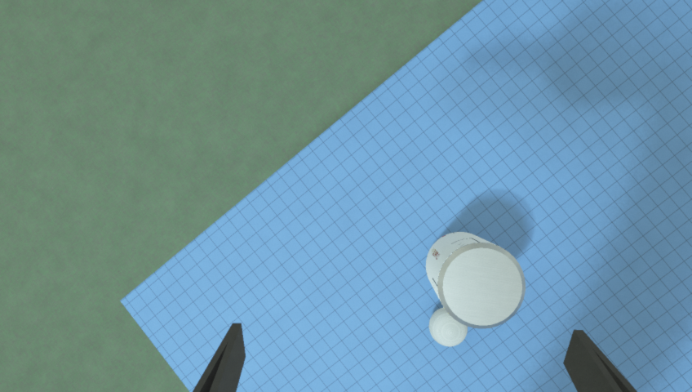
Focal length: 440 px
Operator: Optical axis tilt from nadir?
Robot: 5 deg
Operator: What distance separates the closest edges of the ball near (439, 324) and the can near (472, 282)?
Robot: 0.007 metres
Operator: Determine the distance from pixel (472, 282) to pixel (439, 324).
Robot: 0.097 metres
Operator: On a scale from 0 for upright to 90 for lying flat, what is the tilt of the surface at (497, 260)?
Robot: 90 deg
